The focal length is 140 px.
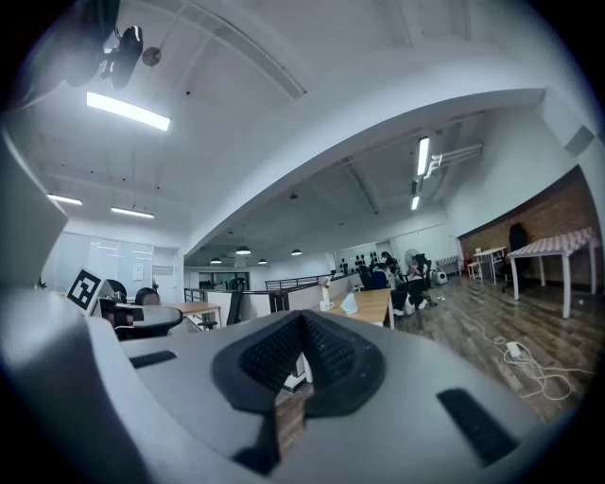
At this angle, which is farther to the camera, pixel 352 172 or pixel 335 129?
pixel 352 172

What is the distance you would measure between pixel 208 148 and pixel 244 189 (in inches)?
57.43

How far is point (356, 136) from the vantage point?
0.999m

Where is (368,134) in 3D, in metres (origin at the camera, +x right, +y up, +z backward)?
(0.552, 0.869, -0.977)

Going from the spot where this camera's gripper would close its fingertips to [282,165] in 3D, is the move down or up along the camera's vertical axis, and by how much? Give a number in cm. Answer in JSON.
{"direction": "up", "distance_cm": 85.2}

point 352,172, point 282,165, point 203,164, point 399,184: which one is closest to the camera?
point 282,165

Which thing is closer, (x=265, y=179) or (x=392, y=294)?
(x=265, y=179)

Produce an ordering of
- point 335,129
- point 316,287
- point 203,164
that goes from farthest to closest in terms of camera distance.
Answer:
point 203,164
point 316,287
point 335,129

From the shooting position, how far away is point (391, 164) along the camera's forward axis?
310.6cm

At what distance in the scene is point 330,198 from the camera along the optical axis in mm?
4825

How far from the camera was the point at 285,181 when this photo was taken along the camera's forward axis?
150.7 cm

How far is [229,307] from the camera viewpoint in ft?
5.601

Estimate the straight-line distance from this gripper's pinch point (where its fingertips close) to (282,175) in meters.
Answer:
1.525

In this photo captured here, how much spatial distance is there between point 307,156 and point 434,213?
19.899 feet

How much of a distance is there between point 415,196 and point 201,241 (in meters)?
6.198

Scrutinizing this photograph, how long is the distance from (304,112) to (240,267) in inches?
240.61

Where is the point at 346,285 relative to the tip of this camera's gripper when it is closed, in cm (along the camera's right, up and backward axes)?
(82.7, -81.6, -240.4)

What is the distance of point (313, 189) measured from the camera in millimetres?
4124

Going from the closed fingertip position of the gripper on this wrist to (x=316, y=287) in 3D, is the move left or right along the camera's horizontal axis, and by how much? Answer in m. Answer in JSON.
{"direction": "right", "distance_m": 0.178}

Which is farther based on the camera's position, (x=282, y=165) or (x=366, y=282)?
(x=366, y=282)

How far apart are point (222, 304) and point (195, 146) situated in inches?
113.60

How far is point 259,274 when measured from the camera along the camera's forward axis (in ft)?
21.424

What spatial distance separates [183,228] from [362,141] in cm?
556.1

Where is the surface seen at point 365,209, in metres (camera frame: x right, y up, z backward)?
(2.776, 1.273, -5.907)

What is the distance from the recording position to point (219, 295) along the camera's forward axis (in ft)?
6.273

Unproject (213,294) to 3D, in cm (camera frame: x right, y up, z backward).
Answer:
(-149.3, -94.3, -207.1)

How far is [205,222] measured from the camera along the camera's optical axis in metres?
2.908
